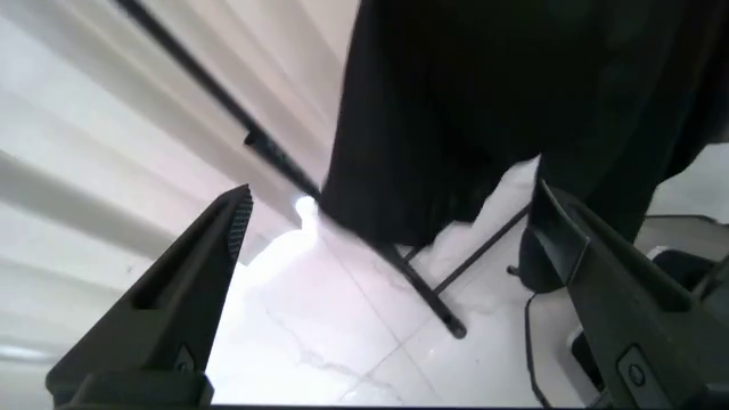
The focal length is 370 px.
> Tell me by how much pixel (78, 264) is farther from the camera than pixel (123, 70).
Pixel (78, 264) is 14.6 centimetres farther back.
> Need depth of pixel (338, 304) from the camera.
116.8 centimetres from the camera.
> Distance of pixel (338, 304) relative to pixel (78, 264)?
It comes to 71.4 centimetres.
> depth from camera for pixel (202, 17)
Its depth is about 82.7 centimetres.
> distance from pixel (123, 70) to pixel (116, 150)?
It's about 18.4 centimetres.
> Where along the depth axis is pixel (116, 150), counting from the camera?
Roughly 85.4 centimetres.
> Judge whether pixel (319, 80) lies more than 300 centimetres away from the camera.
No
> Please tell me the depth of pixel (35, 210) as seen from the camera.
Somewhere near 83.4 centimetres.
